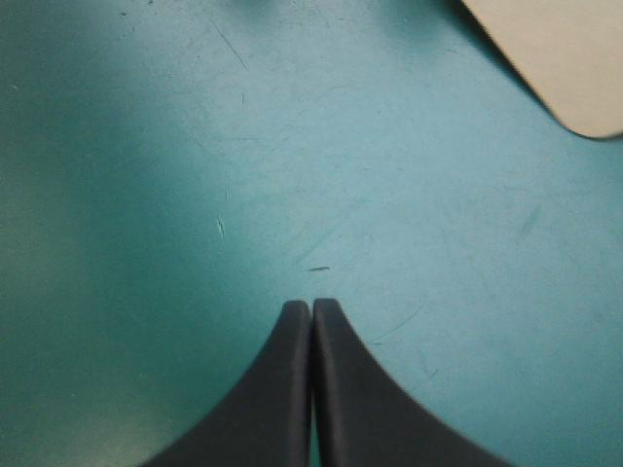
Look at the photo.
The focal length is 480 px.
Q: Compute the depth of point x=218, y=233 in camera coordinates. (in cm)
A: 22.8 cm.
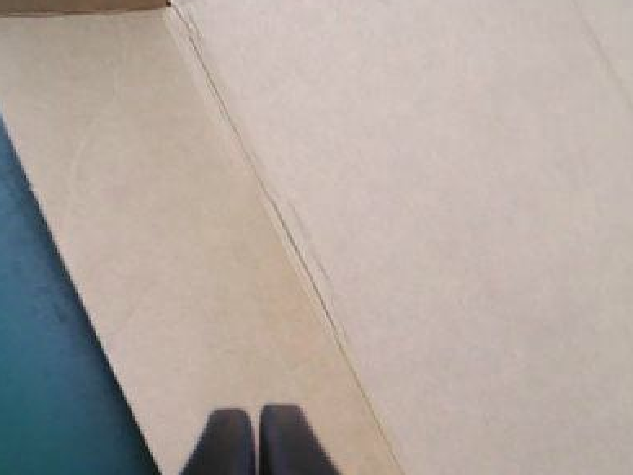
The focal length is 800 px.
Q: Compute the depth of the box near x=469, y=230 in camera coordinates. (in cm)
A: 36.2 cm.
